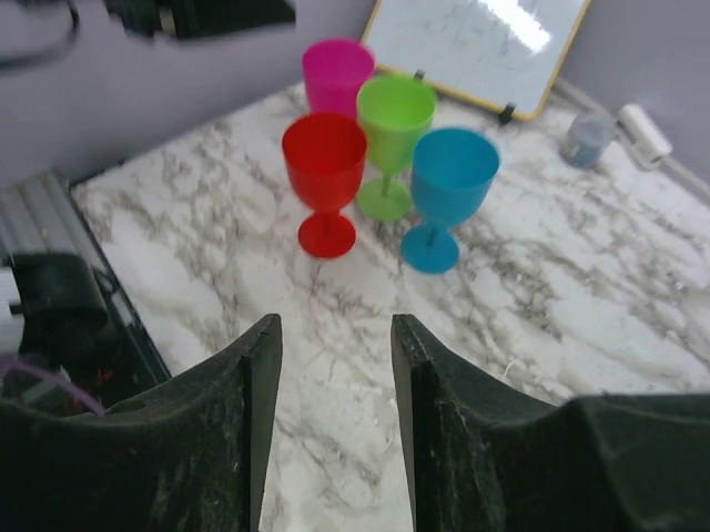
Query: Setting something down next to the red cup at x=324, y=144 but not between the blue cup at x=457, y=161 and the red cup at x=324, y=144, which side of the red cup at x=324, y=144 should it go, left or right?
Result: left
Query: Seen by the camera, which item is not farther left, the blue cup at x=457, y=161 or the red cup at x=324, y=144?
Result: the blue cup
